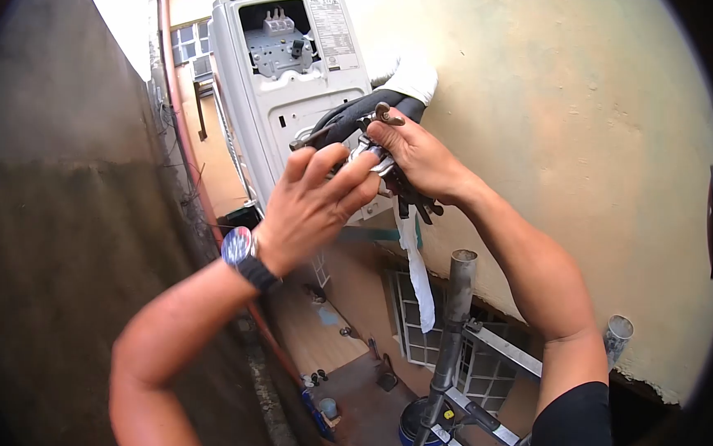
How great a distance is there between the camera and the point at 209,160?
2.09 meters

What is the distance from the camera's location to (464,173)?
24.8cm

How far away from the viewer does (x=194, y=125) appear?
201.1cm

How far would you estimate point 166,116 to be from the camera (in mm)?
1662

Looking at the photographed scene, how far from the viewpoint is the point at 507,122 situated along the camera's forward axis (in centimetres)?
33.8

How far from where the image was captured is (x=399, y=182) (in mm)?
326

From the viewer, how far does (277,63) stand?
0.30m

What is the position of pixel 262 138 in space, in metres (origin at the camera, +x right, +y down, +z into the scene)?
(-0.127, -0.115, 0.315)

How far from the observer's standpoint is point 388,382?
125.31 inches

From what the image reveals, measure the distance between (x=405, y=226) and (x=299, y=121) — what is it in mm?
242

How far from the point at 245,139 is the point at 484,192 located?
311 millimetres

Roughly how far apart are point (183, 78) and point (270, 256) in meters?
2.78

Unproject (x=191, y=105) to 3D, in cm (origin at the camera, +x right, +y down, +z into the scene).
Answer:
(-163.5, -118.0, 193.6)

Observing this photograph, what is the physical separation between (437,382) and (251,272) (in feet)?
2.34

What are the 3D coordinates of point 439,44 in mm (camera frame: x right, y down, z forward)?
(158, -323, 360)

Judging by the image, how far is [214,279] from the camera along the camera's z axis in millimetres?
222
